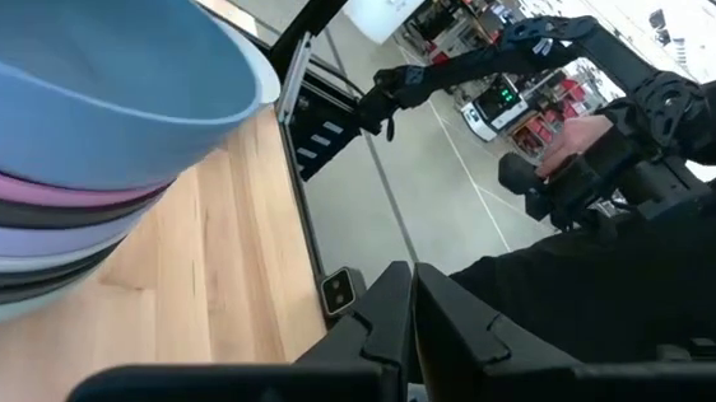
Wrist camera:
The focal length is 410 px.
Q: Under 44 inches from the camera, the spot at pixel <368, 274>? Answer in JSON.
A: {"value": false}
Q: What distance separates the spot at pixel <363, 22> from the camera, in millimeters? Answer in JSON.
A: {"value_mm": 4212}
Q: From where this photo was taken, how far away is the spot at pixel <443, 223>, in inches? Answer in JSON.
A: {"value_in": 122.3}
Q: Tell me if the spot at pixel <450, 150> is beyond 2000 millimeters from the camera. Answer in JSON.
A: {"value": true}
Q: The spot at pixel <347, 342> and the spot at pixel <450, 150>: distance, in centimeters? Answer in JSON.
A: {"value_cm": 439.0}
